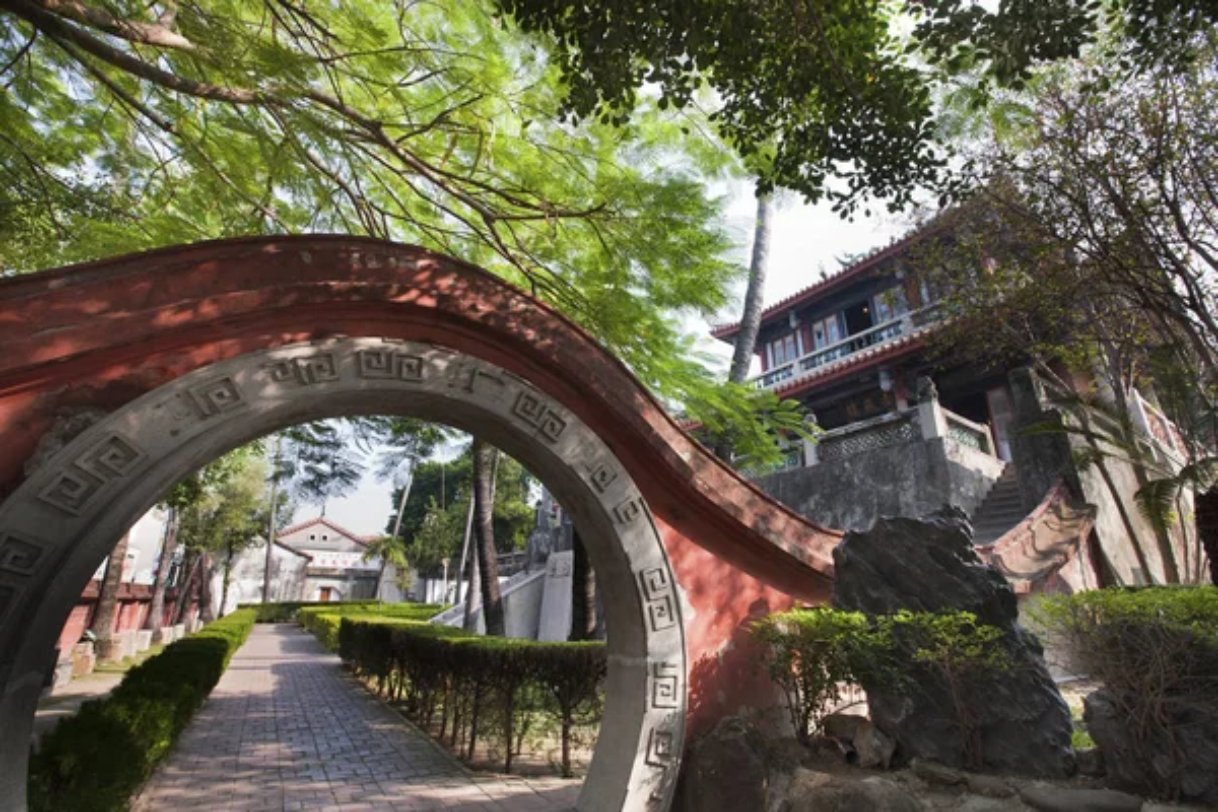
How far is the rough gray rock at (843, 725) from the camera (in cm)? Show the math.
Endpoints: (823, 718), (862, 727)
Physical size ≈ 26.6 cm
Apparent size = √((862 - 823)² + (727 - 718)²) = 40 px
Focal length ≈ 630 px
Depth = focal length · physical size / apparent size = 630 · 26.6 / 40 = 418.9 cm
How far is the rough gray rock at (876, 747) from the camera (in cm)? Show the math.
Endpoints: (869, 720), (869, 767)
Physical size ≈ 28.7 cm
Apparent size = 767 - 720 = 47 px
Depth = focal length · physical size / apparent size = 630 · 28.7 / 47 = 384.7 cm
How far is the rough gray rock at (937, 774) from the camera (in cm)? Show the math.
Endpoints: (909, 768), (966, 779)
Physical size ≈ 32.0 cm
Apparent size = √((966 - 909)² + (779 - 768)²) = 58 px
Depth = focal length · physical size / apparent size = 630 · 32.0 / 58 = 347.6 cm
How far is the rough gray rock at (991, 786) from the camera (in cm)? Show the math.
Endpoints: (967, 784), (1014, 791)
Physical size ≈ 25.0 cm
Apparent size = √((1014 - 967)² + (791 - 784)²) = 48 px
Depth = focal length · physical size / apparent size = 630 · 25.0 / 48 = 328.1 cm
